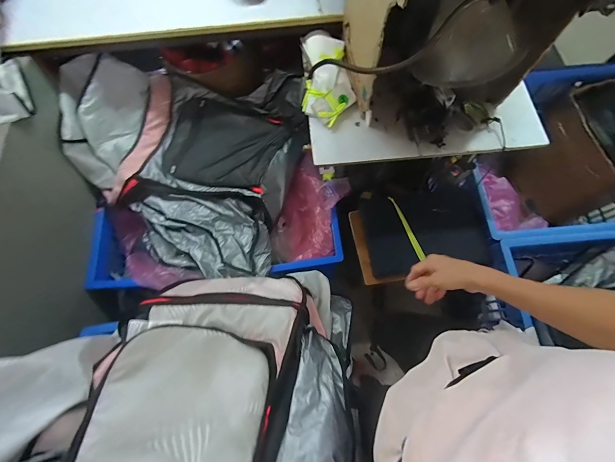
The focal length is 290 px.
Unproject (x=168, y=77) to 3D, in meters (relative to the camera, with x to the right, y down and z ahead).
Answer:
(-0.464, -0.514, 0.971)

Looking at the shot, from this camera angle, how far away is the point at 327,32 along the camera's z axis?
0.816 m

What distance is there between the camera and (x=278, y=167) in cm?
91.2

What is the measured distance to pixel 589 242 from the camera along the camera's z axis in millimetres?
857

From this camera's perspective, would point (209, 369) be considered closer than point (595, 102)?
Yes

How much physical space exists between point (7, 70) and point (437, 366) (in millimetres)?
1157

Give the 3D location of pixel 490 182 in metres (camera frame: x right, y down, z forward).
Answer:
(0.726, -0.193, 1.151)

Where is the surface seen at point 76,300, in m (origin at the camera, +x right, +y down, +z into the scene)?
(-0.686, 0.206, 0.862)

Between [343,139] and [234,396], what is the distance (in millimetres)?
635

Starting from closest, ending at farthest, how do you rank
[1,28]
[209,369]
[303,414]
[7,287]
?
1. [303,414]
2. [209,369]
3. [7,287]
4. [1,28]

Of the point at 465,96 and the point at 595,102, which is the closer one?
the point at 465,96

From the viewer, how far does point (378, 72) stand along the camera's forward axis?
0.605 meters

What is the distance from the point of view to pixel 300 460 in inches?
16.88

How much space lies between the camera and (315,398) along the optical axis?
1.629 feet

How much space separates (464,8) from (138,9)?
1026mm

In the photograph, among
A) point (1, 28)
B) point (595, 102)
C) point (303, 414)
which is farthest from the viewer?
point (595, 102)

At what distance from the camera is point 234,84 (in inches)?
42.74

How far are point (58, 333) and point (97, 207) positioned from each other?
0.426m

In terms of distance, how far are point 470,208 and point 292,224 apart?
1.936 ft

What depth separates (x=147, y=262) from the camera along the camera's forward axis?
0.960m

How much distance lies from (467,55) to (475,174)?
1.653 ft

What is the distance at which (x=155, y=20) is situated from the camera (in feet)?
3.260
